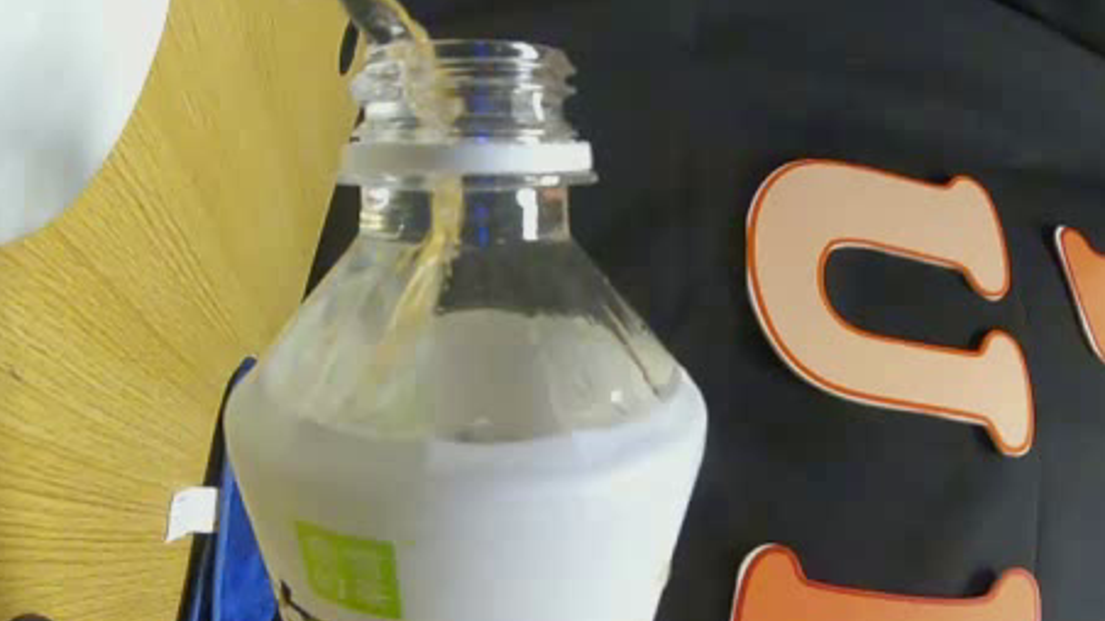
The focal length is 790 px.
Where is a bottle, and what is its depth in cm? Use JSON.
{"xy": [470, 409], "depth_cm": 7.8}
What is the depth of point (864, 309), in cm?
64.6
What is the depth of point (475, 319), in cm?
8.3
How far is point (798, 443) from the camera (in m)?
0.595
